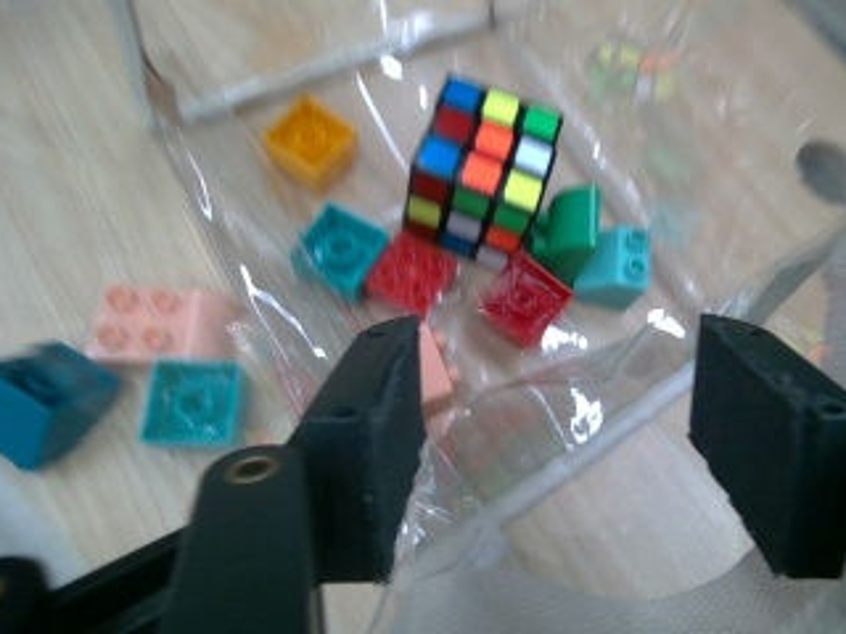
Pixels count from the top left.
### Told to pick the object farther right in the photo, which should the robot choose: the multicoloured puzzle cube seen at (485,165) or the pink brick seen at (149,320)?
the multicoloured puzzle cube

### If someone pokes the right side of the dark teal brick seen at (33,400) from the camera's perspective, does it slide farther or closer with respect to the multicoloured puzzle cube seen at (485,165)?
farther

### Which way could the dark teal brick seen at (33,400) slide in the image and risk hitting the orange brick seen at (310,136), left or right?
right

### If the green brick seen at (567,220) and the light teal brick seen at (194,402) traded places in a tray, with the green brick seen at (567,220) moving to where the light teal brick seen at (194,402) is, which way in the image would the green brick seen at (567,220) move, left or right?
left

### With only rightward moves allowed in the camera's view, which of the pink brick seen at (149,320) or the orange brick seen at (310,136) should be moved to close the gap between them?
the pink brick

